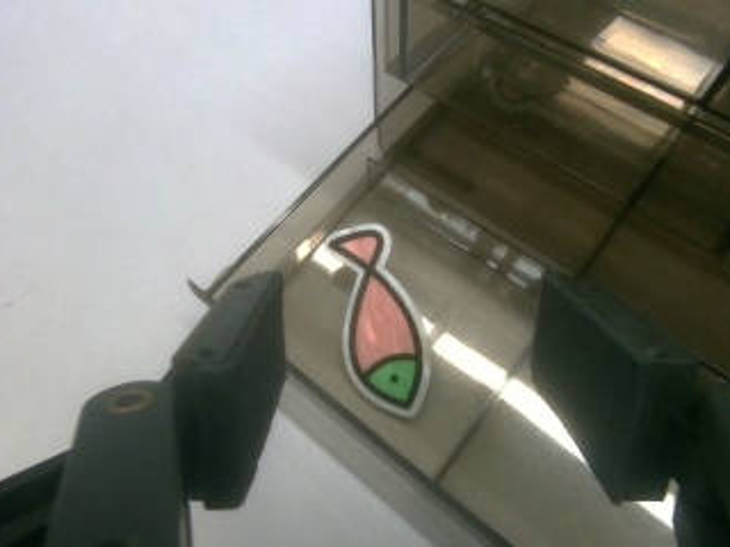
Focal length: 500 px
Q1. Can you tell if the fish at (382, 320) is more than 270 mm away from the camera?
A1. no

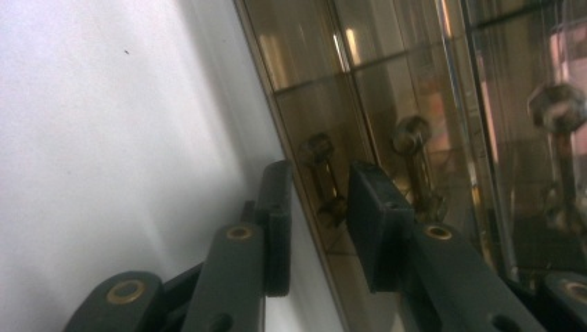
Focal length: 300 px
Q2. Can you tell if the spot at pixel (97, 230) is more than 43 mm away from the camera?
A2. yes

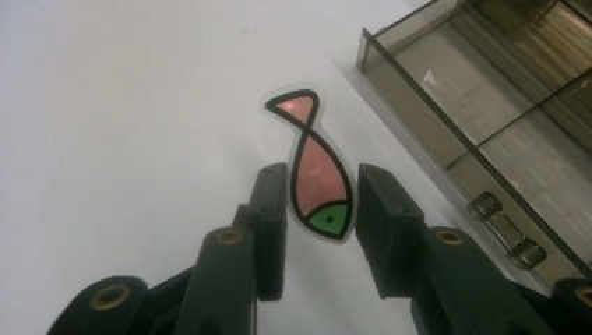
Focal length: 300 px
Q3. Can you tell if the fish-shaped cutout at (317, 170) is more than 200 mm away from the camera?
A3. no

